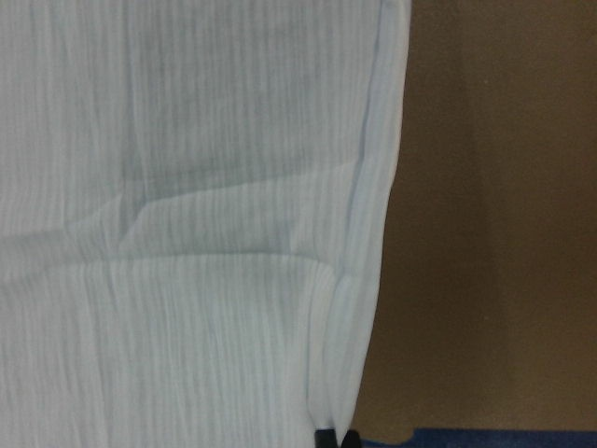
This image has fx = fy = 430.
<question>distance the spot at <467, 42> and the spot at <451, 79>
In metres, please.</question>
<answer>0.017</answer>
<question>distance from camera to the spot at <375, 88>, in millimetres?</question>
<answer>189</answer>
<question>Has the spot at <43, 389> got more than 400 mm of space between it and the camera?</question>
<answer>No.</answer>
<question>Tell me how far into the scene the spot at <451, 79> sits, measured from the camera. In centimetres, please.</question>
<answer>18.7</answer>
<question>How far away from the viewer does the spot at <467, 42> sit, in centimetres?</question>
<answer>18.5</answer>
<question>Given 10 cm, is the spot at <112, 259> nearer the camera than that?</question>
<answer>No.</answer>
